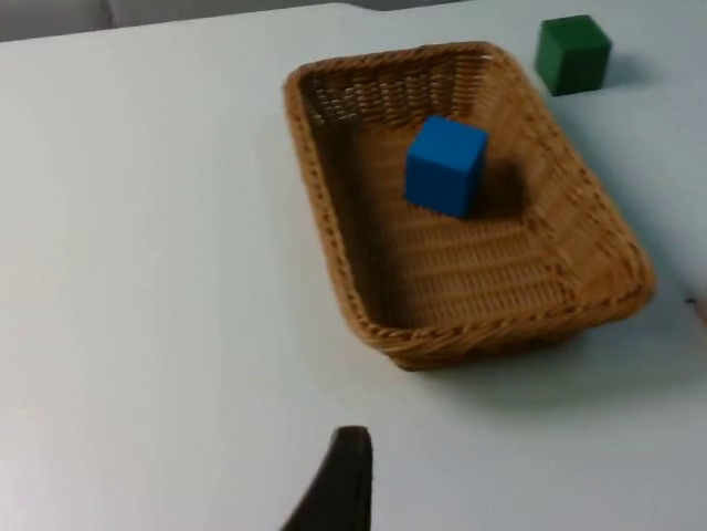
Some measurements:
**Can you tell whether the blue cube located at (445, 155) is broader than 2.5 centimetres? Write 1 for yes and 0 for no.**
1

**Quick one: depth of the basket? I need it in cm. Number only.**
50

